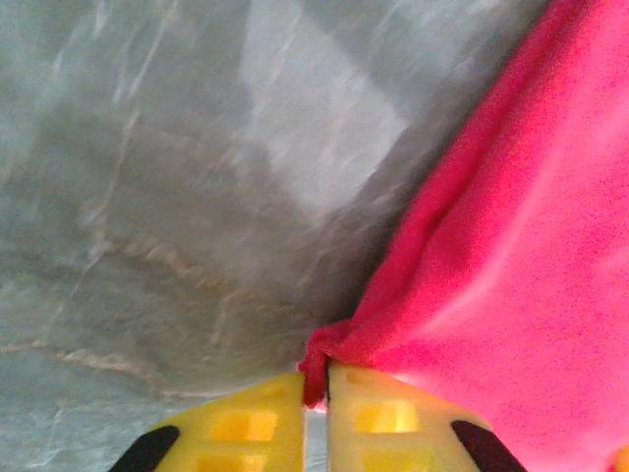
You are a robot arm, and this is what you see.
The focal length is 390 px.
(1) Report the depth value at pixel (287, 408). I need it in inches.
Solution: 2.7 in
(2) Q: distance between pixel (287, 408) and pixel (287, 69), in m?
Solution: 0.060 m
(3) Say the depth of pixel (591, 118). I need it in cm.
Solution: 8.9 cm
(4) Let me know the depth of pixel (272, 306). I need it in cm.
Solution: 8.8 cm
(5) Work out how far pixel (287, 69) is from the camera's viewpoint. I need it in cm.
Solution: 6.8 cm
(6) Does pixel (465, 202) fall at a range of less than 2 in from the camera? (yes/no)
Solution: No
